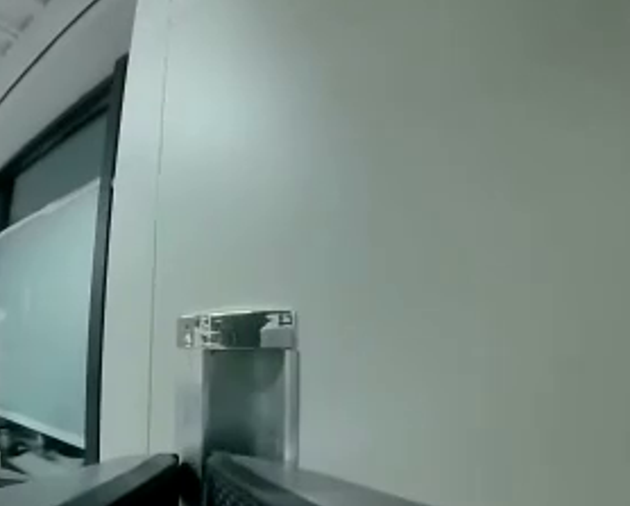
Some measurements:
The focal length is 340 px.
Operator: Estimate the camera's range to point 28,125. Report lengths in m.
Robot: Somewhere near 1.592 m.
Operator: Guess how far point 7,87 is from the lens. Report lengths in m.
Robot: Around 1.306 m.
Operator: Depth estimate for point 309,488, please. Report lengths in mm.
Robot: Approximately 82 mm.
